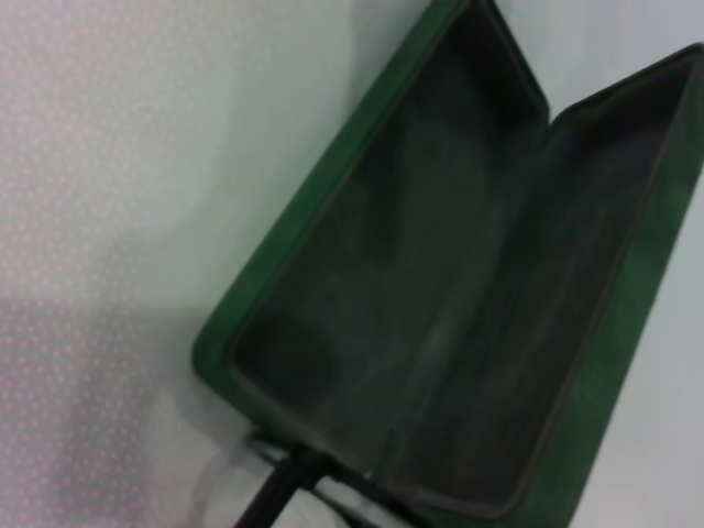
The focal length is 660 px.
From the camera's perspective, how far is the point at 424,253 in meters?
0.226

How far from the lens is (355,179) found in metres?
0.207

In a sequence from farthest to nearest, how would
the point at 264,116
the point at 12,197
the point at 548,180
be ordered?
the point at 548,180 → the point at 264,116 → the point at 12,197

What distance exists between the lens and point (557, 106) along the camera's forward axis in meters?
0.294

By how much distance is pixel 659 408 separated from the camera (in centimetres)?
36.5

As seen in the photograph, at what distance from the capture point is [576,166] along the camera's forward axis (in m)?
0.239

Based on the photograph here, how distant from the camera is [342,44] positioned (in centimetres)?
21.3

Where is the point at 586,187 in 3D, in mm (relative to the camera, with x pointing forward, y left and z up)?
(228, -77, 27)

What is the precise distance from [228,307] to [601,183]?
0.129 m

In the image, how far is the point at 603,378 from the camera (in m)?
0.159

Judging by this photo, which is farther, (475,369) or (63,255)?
(475,369)

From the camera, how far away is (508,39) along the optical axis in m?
0.233

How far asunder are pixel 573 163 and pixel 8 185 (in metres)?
0.181

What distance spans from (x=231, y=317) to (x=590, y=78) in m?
0.220

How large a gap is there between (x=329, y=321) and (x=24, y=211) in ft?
0.285

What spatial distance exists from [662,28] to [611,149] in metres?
0.178

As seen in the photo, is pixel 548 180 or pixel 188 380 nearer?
pixel 188 380

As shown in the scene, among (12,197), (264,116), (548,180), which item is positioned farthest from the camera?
(548,180)

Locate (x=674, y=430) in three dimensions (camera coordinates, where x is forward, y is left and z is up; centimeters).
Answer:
(37.6, -17.6, -9.2)

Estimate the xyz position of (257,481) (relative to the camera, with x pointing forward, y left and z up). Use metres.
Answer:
(0.194, 0.029, -0.062)

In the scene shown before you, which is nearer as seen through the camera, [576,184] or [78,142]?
[78,142]

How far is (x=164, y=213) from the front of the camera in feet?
0.573

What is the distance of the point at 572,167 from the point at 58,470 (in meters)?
0.188
